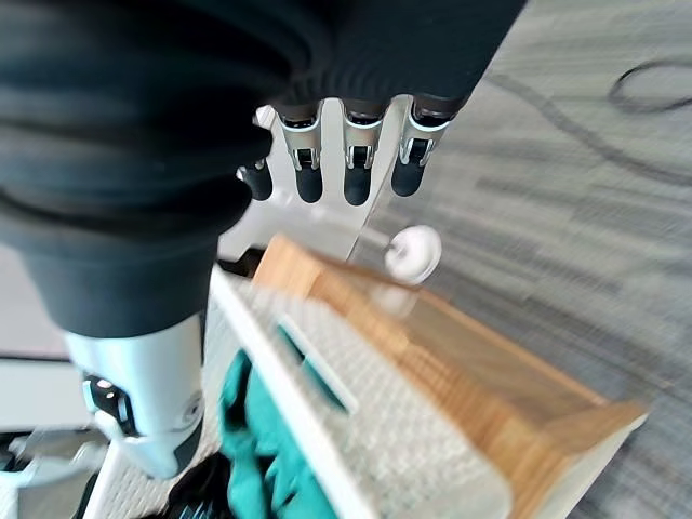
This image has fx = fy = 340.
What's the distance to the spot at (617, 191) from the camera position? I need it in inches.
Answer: 22 inches.
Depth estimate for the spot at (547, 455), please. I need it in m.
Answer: 0.20 meters.
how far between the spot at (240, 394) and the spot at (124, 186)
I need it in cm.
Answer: 29 centimeters.
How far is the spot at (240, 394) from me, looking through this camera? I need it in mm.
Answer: 306 millimeters.
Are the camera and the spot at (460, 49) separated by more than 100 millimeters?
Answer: No.
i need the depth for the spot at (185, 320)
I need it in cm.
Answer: 7 centimeters.
